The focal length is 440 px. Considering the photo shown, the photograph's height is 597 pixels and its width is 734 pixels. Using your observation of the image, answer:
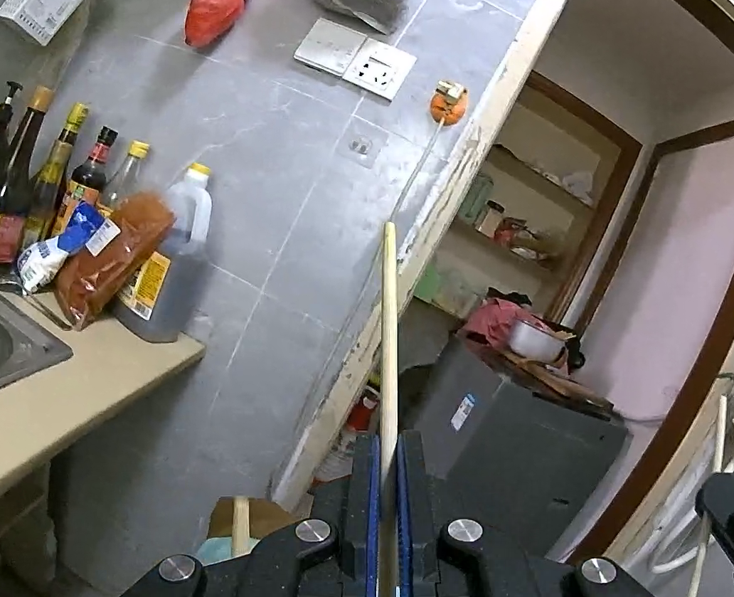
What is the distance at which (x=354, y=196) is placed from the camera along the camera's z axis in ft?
2.077

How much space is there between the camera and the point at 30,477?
1.756 feet

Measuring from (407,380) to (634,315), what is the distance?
0.908 metres

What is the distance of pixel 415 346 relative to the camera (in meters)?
1.958

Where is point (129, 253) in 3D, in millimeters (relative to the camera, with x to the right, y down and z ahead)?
(-314, -64, 516)

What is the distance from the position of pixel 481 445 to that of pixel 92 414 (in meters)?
0.925

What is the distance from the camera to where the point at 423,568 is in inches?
2.70

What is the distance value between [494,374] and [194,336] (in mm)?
752

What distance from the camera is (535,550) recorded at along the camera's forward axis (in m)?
1.115

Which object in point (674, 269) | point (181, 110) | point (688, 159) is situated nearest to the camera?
point (181, 110)

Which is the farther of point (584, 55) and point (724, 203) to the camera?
point (584, 55)

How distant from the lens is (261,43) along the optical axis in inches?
23.78

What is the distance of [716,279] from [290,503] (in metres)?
1.302

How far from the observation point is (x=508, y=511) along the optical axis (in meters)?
1.080

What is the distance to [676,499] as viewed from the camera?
2.214ft

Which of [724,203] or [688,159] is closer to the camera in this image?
[724,203]

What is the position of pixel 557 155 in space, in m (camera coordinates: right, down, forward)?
(0.926, -0.718, 1.926)
